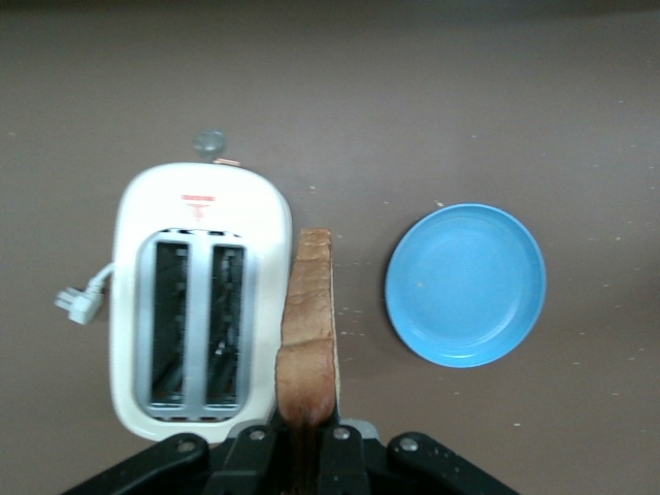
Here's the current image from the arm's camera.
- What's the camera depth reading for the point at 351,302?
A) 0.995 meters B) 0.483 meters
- B
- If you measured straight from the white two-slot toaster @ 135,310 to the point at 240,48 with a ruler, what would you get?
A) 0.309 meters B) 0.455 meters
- A
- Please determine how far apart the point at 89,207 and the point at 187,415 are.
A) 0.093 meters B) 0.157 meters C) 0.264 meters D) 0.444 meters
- C
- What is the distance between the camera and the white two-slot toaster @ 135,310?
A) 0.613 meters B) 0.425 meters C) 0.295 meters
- C
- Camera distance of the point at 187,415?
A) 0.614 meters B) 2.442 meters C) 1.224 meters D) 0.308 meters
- D
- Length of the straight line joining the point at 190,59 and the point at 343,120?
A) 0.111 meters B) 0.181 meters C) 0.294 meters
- B
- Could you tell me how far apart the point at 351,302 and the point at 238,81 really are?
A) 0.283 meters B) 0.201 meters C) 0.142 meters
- A
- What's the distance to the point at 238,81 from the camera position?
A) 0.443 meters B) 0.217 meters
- A
